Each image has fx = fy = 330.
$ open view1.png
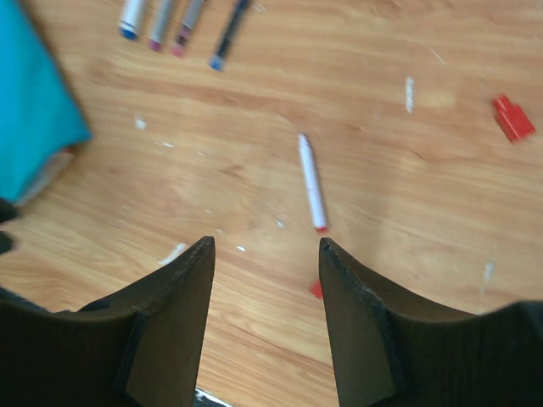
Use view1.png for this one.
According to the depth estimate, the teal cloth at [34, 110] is 33.9 centimetres from the camera.
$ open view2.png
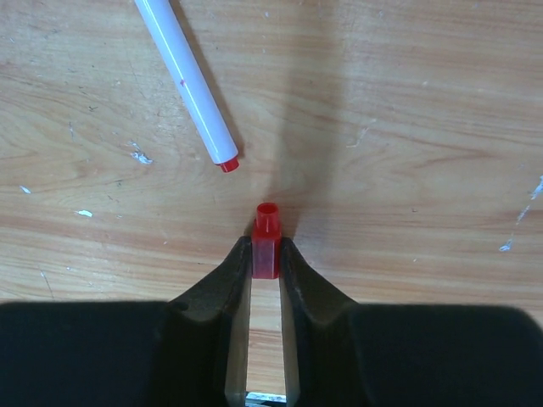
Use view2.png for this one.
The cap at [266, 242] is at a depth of 13.7 centimetres.
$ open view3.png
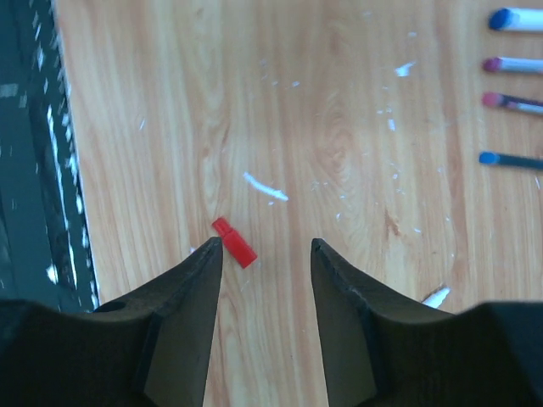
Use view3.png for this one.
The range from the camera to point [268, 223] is 22.0 centimetres.
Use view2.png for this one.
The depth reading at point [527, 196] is 13.1 centimetres.
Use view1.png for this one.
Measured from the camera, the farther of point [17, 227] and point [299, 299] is point [17, 227].
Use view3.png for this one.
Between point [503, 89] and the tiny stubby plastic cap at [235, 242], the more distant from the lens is point [503, 89].
